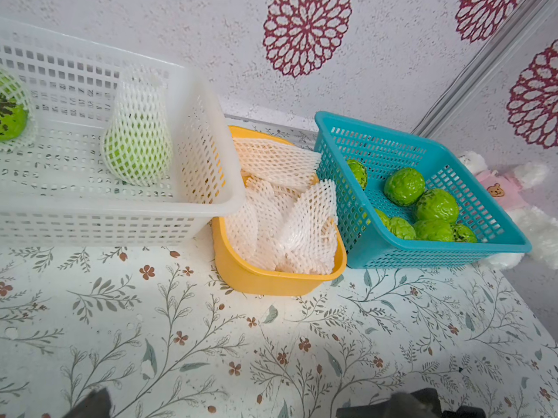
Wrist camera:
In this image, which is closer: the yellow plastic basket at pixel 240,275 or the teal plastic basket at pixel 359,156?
the yellow plastic basket
